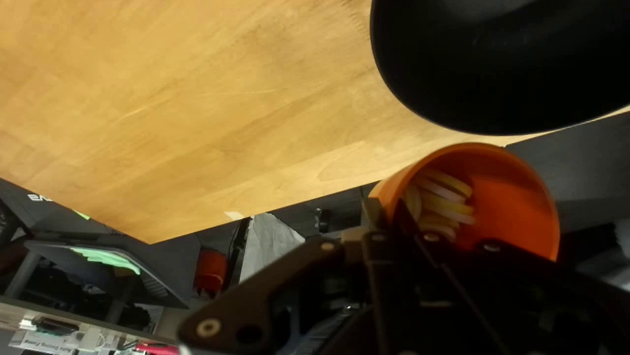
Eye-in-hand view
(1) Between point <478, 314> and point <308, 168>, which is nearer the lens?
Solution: point <478, 314>
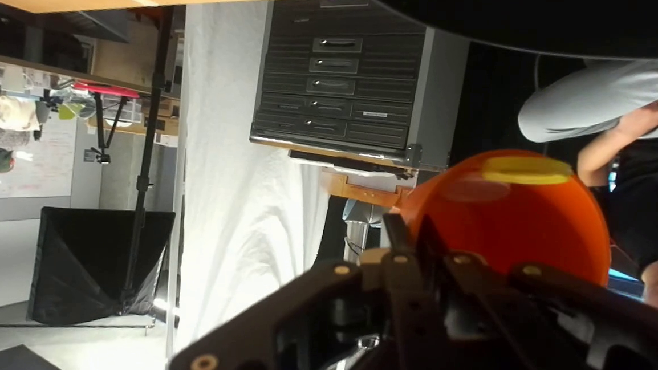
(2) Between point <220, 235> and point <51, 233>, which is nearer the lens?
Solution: point <51, 233>
